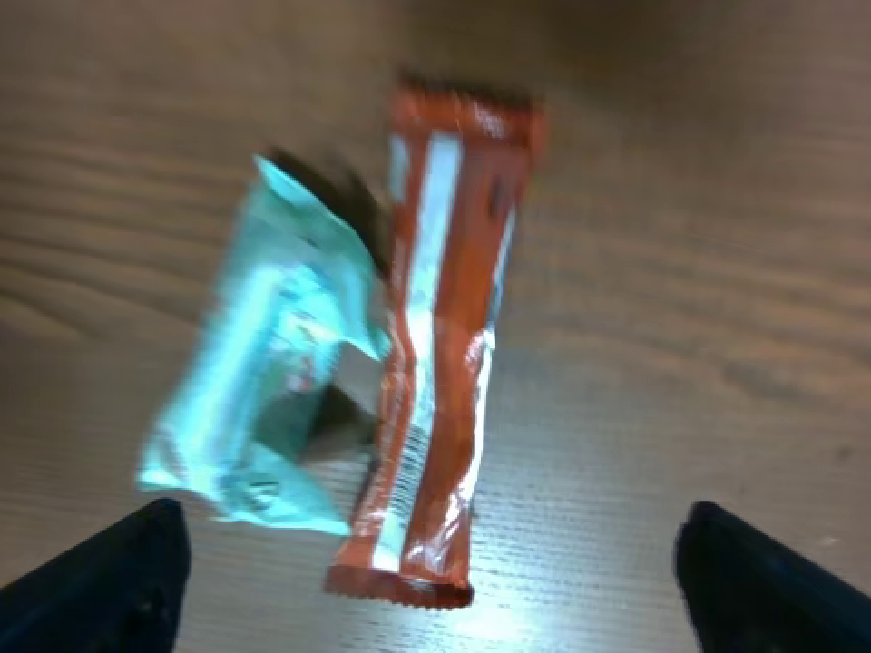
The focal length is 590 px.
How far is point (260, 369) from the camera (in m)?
0.18
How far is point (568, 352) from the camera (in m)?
0.21
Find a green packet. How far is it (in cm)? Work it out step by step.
Position in the image: (298, 274)
Endpoints: (235, 519), (346, 224)
Apparent size = sqrt((346 - 235)^2 + (519 - 224)^2) = 315 px
Physical size ≈ 9.9 cm
Distance from the camera = focal length * physical size / apparent size = 590 * 9.9 / 315 = 18.5 cm
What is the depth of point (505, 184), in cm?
18.3
